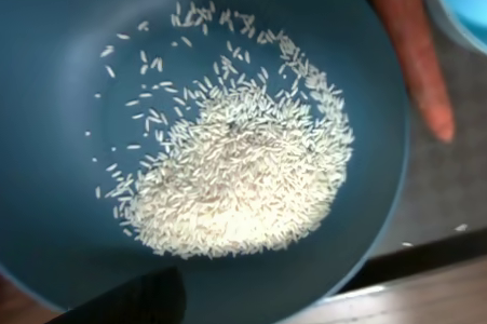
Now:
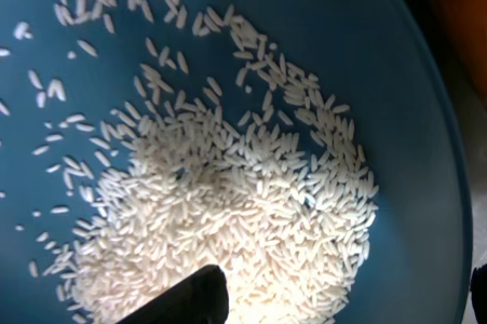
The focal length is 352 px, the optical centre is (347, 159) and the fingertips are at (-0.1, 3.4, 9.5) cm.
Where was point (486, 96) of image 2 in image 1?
[410, 89]
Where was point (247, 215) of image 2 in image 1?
[275, 151]
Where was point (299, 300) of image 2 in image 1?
[299, 210]
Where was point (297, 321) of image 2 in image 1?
[296, 225]
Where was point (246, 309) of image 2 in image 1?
[267, 213]
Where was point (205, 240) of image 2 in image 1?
[247, 164]
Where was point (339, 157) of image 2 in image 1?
[332, 119]
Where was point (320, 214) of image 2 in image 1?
[317, 154]
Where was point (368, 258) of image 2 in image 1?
[344, 181]
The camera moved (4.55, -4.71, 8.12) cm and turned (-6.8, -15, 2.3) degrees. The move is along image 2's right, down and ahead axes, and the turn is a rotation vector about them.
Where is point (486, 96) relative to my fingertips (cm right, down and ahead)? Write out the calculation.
Match in image 1: (410, 89)
Lens distortion: small
Without the rotation = (410, 89) rotated by (6.8, 15, -2.3) degrees = (512, 31)
Shift in y = 31 - 96 = -65 px
Pixels from centre = 31 - 159 = -128 px
Depth = (focal length * move down - pixels from centre * move ahead) / shift = (352 * (-4.71) - (-128) * 8.12) / (-65) = (-1657.92 - (-1039.36)) / (-65) = -618.56 / (-65) = 9.5 cm
Right of the camera = (x - centre x) * depth / focal length = (486 - 347) * 9.5 / 352 = 3.8 cm
Down from the camera = (y - centre y) * depth / focal length = (96 - 159) * 9.5 / 352 = -1.7 cm
Offset = (right, down, depth) - fingertips = (3.8, -1.7, 9.5) - (-0.1, 3.4, 9.5) = (3.9, -5.1, 0.0) cm
Between the fingers? no
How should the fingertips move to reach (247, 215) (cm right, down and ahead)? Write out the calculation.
Match in image 1: (275, 151)
Lens distortion: small
Without the rotation = (275, 151) rotated by (6.8, 15, -2.3) degrees = (367, 110)
Shift in x = 367 - 247 = 120 px
Pixels from centre = 367 - 347 = 20 px
Depth = (focal length * move right - pixels from centre * move ahead) / shift = (352 * 4.55 - 20 * 8.12) / 120 = (1601.6 - 162.4) / 120 = 1439.2 / 120 = 12.0 cm
Right of the camera = (x - centre x) * depth / focal length = (247 - 347) * 12.0 / 352 = -3.4 cm
Down from the camera = (y - centre y) * depth / focal length = (215 - 159) * 12.0 / 352 = 1.9 cm
Offset = (right, down, depth) - fingertips = (-3.4, 1.9, 12.0) - (-0.1, 3.4, 9.5) = (-3.3, -1.5, 2.5) cm
Between the fingers? no
